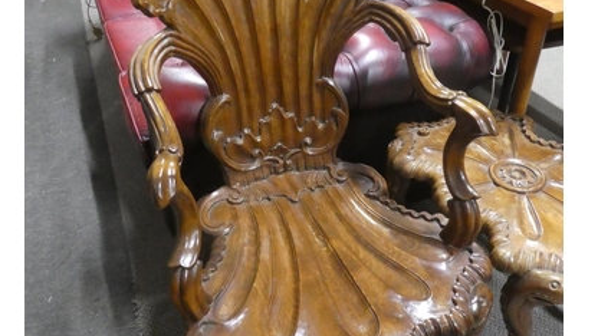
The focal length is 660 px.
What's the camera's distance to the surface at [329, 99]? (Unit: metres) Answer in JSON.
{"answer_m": 1.38}
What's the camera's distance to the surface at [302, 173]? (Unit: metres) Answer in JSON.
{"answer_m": 1.41}
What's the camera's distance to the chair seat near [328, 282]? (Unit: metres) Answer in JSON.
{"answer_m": 1.17}
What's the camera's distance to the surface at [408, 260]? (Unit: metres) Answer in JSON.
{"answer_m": 1.20}
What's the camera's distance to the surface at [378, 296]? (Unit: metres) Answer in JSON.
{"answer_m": 1.14}
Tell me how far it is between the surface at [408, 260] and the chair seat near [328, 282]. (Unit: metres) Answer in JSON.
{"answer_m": 0.16}
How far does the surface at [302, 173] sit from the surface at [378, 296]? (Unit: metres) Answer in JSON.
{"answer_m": 0.37}
